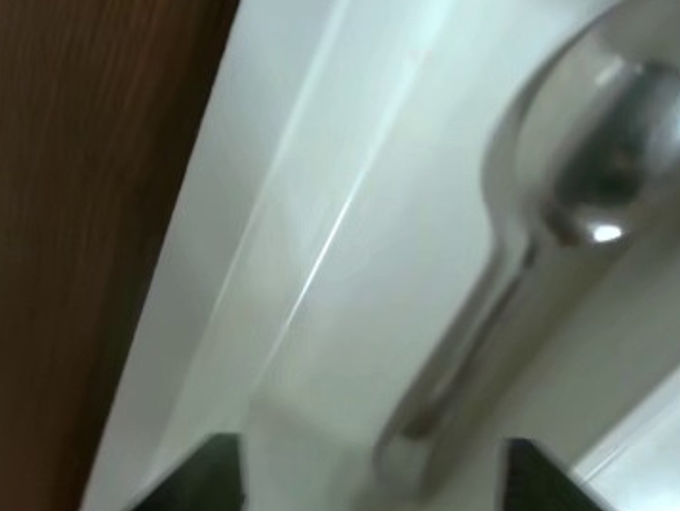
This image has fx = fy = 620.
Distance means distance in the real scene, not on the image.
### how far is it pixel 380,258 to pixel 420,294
about 1.7cm

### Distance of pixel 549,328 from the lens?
about 18.1cm

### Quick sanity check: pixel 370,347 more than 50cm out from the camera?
no

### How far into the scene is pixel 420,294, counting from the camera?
about 19.6cm

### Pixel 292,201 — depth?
about 16.2cm

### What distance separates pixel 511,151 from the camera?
about 16.4cm

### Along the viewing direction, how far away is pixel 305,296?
about 21.4cm

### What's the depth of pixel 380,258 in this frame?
about 19.6cm

